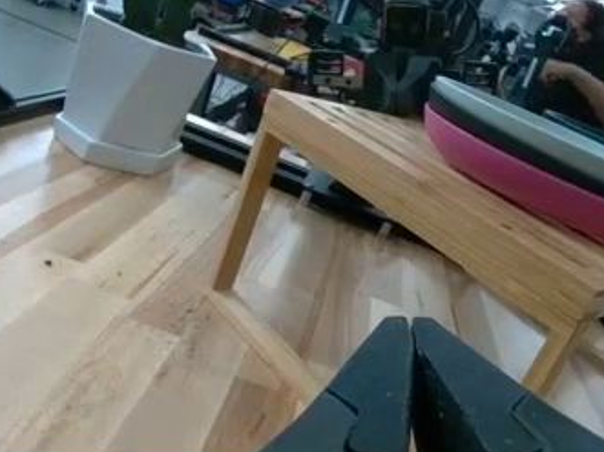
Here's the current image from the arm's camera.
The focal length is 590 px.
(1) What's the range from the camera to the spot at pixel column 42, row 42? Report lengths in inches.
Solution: 175
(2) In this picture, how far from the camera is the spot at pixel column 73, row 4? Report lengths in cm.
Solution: 572
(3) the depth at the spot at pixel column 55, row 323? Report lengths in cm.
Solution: 39
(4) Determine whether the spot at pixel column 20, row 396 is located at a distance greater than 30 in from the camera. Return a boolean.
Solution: false
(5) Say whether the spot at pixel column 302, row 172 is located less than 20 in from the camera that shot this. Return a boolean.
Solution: false
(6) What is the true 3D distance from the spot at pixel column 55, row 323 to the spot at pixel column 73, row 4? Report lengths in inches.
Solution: 238
